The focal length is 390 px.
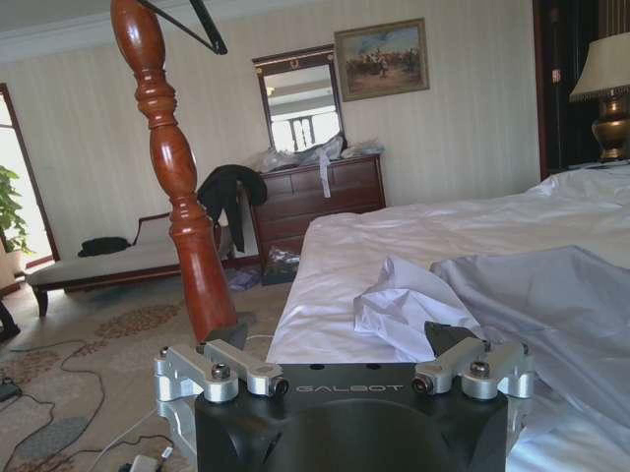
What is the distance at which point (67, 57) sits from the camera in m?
3.593

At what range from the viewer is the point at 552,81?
3.434 m

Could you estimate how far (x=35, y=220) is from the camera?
194.88 inches

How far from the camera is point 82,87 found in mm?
3644

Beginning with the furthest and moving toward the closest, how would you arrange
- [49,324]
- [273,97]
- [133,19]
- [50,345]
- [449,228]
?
1. [273,97]
2. [49,324]
3. [50,345]
4. [449,228]
5. [133,19]

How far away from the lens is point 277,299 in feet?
9.118

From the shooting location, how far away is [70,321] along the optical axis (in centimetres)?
302.3

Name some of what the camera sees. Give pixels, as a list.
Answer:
- shirt [551,295]
- clothes hanger [210,29]

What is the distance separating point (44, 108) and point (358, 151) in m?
3.050

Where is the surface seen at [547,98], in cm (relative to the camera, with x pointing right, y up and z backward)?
(207.5, 128.6, -347.8)

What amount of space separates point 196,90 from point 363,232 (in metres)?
2.901

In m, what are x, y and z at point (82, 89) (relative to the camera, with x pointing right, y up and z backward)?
(-2.244, 1.438, -3.648)

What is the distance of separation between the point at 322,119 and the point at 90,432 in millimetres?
2973

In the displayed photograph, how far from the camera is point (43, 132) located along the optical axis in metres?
3.736

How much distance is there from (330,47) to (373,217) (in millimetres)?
2408

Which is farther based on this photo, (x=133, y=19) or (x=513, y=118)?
(x=513, y=118)

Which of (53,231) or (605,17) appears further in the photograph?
(53,231)

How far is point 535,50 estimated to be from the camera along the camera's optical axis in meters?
3.463
